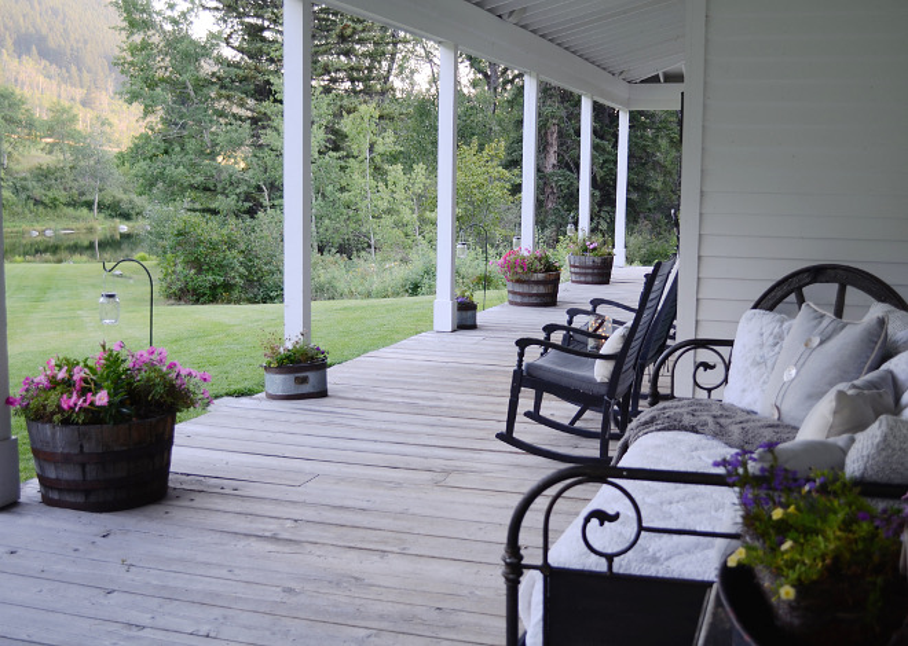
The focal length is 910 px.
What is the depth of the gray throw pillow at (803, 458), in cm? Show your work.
Opposite edges: (755, 462), (847, 452)
True span ≈ 20.0 cm
Apparent span = √((847 − 755)² + (462 − 452)²) = 93 px
Depth = focal length × true span ÷ apparent span = 910 × 20.0 ÷ 93 = 195.7 cm
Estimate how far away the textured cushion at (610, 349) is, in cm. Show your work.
Opposite edges: (620, 326), (597, 382)
True span ≈ 30.5 cm
Apparent span = √((620 − 597)² + (382 − 326)²) = 61 px
Depth = focal length × true span ÷ apparent span = 910 × 30.5 ÷ 61 = 455.0 cm
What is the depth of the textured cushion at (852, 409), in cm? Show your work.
Opposite edges: (795, 435), (897, 398)
True span ≈ 27.2 cm
Apparent span = √((897 − 795)² + (435 − 398)²) = 109 px
Depth = focal length × true span ÷ apparent span = 910 × 27.2 ÷ 109 = 227.1 cm
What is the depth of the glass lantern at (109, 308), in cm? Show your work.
Opposite edges: (109, 292), (109, 325)
True span ≈ 15.7 cm
Apparent span = 325 − 292 = 33 px
Depth = focal length × true span ÷ apparent span = 910 × 15.7 ÷ 33 = 432.9 cm
